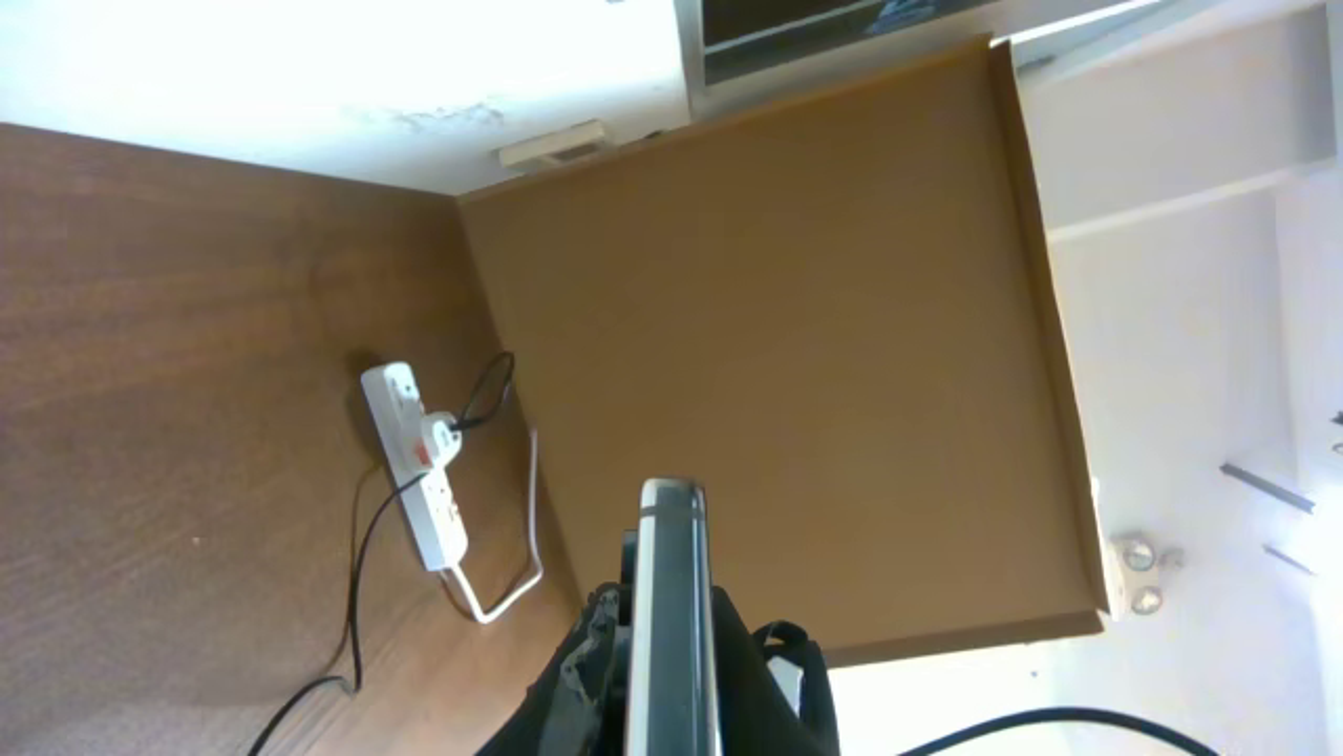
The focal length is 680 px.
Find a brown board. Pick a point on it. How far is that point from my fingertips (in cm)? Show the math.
Where the fingertips would meet: pixel (667, 620), depth ~ 9.5 cm
Brown board: pixel (777, 339), depth ~ 97.7 cm
Ahead = object depth - fingertip depth = 97.7 - 9.5 = 88.2 cm
Right of the fingertips ~ 14.8 cm
Down from the fingertips ~ -9.1 cm
Distance = sqrt(ahead**2 + right**2 + down**2) = sqrt(88.2**2 + 14.8**2 + (-9.1)**2) = 89.9 cm
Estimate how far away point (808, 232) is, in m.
0.945
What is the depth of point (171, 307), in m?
0.436
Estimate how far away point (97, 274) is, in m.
0.392
